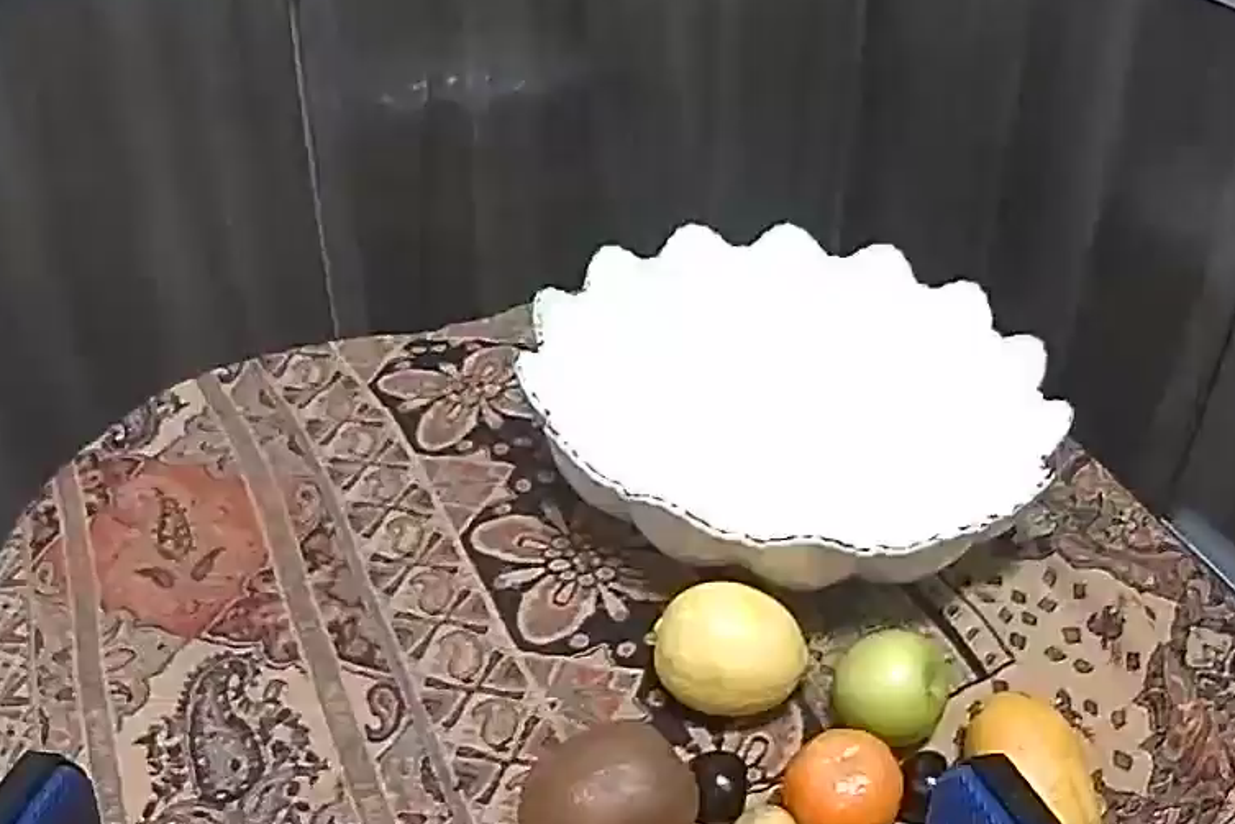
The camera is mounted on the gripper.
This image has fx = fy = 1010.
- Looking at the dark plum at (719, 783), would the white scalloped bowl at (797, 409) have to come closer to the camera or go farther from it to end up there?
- closer
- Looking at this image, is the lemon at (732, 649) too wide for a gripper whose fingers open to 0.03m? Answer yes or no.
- yes
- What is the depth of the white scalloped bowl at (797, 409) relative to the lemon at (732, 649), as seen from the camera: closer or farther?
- farther
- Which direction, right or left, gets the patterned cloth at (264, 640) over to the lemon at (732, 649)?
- right
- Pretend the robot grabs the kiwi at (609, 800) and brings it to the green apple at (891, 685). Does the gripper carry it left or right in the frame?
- right
